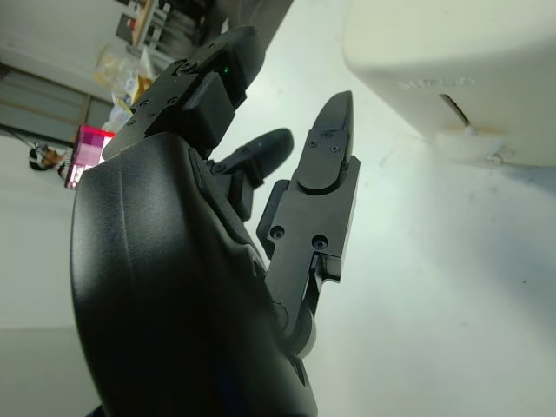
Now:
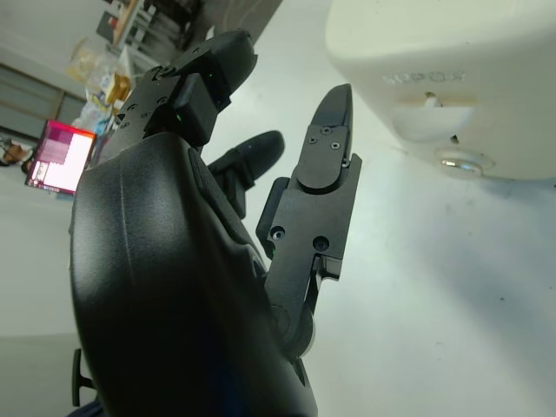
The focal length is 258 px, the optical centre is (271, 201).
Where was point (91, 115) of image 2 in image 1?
[119, 118]
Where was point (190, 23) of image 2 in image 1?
[205, 17]
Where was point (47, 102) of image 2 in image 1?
[76, 108]
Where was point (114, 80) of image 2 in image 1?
[138, 82]
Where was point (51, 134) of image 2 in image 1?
[85, 138]
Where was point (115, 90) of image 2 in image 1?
[139, 93]
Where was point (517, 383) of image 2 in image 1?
[539, 361]
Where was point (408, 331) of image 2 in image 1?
[433, 314]
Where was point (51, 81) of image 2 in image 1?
[78, 86]
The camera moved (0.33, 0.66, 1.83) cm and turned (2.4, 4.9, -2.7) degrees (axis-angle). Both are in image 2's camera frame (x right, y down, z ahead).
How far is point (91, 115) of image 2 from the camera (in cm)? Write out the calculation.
Same point in image 1: (119, 118)
Lens distortion: small
With the camera's turn undone = (119, 118) rotated by (-2.4, -4.9, 2.7) degrees = (94, 118)
Disparity in x = 94 − 91 = 3 px, too small to triangulate
Depth by eye ≈ 121.3 cm
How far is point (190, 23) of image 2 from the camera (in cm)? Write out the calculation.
Same point in image 1: (205, 17)
Lens distortion: small
With the camera's turn undone = (205, 17) rotated by (-2.4, -4.9, 2.7) degrees = (192, 25)
Disparity in x = 192 − 190 = 2 px, too small to triangulate
Depth by eye ≈ 226.3 cm
